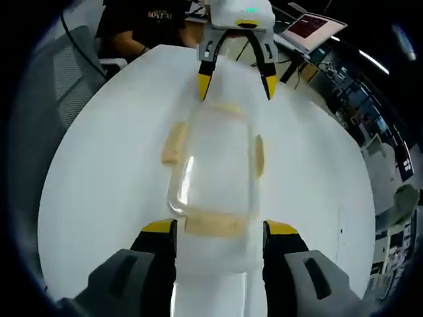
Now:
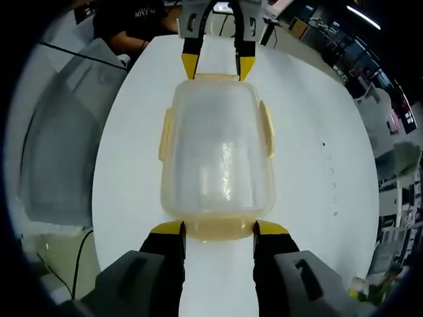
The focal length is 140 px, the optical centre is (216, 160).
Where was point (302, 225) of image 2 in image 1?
out of view
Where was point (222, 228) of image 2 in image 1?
moved
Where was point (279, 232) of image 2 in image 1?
on the gripper
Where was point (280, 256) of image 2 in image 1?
on the gripper
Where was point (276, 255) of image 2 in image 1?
on the gripper
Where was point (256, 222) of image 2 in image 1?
on the gripper
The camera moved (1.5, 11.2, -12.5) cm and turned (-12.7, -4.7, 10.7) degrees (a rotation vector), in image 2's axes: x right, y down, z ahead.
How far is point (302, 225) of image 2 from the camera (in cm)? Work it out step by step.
In image 1: out of view, so can't triangulate
Depth by eye ≈ 24.7 cm
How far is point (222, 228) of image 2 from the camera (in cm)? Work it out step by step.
In image 1: it moved, so can't triangulate
Depth by eye ≈ 11.3 cm
